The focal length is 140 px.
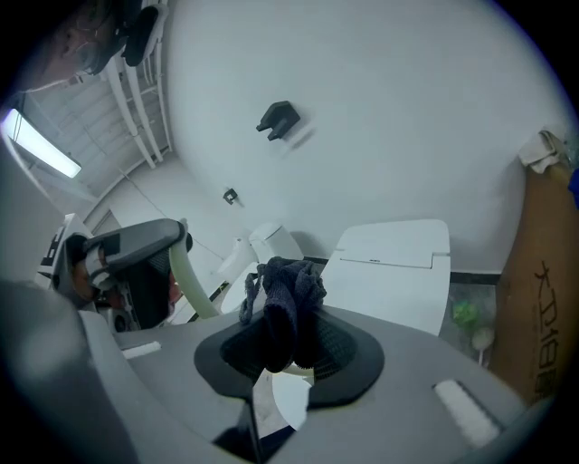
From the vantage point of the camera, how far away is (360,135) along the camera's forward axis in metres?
0.383

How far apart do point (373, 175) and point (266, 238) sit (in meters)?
0.669

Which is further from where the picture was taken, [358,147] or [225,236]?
[225,236]

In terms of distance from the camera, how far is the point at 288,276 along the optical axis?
95 mm

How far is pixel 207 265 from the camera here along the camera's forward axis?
2.201m

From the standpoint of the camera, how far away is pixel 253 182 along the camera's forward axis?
1.035m

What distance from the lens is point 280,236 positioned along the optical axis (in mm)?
894

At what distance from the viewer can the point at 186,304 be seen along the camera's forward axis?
6.493 ft

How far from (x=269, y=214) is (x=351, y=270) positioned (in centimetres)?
97.8

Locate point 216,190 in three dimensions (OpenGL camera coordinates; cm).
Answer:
(-101.5, 62.7, -172.8)

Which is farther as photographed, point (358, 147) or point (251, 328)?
point (358, 147)

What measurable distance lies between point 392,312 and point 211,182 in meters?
2.114

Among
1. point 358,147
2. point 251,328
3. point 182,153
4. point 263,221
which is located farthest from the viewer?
point 182,153

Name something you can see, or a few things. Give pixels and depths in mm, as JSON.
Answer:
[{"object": "cloth", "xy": [289, 285], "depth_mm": 93}]

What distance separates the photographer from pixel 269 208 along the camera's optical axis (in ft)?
3.892

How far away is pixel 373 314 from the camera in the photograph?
273 millimetres

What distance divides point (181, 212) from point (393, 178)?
2.749 m

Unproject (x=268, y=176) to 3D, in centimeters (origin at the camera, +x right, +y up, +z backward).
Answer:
(-14.3, 40.1, -87.4)
